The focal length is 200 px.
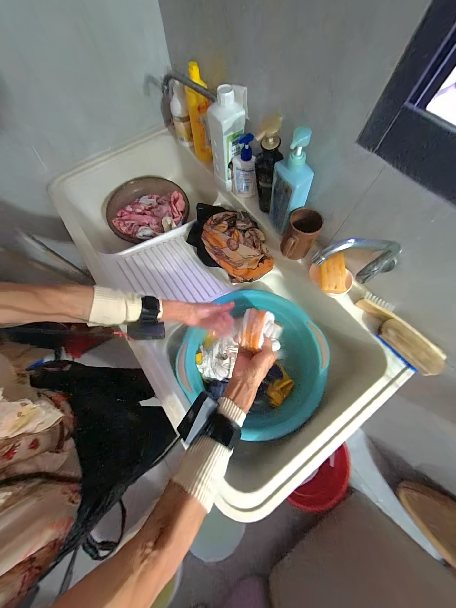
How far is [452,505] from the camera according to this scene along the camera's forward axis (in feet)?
2.32

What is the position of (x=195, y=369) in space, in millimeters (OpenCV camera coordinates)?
(-94, 192, 571)

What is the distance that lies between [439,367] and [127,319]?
0.66 meters

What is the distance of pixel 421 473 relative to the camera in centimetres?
83.5

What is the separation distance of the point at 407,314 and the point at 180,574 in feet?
4.31

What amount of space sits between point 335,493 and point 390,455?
1.423 ft

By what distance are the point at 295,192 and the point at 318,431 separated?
21.08 inches

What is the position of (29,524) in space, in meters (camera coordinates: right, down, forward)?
(-0.167, 0.185, 0.165)

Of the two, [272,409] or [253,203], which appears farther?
[253,203]

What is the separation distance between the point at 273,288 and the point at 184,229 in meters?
0.38

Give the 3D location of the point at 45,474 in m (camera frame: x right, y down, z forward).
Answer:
(-0.202, 0.188, 0.218)

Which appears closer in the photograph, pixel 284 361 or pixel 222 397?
pixel 222 397

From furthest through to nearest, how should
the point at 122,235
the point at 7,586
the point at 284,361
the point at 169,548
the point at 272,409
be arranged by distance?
the point at 122,235
the point at 284,361
the point at 272,409
the point at 169,548
the point at 7,586

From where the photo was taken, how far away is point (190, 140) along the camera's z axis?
0.71m

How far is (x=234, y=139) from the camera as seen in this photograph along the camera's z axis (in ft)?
1.72

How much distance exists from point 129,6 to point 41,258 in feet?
2.75

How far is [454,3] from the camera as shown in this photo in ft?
0.72

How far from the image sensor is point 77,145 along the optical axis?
29.57 inches

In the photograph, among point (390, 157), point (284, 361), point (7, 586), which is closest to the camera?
point (7, 586)

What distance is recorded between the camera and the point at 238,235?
0.58m

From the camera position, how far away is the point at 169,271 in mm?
626

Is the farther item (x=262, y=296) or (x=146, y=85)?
(x=146, y=85)

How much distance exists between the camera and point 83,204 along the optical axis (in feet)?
2.53
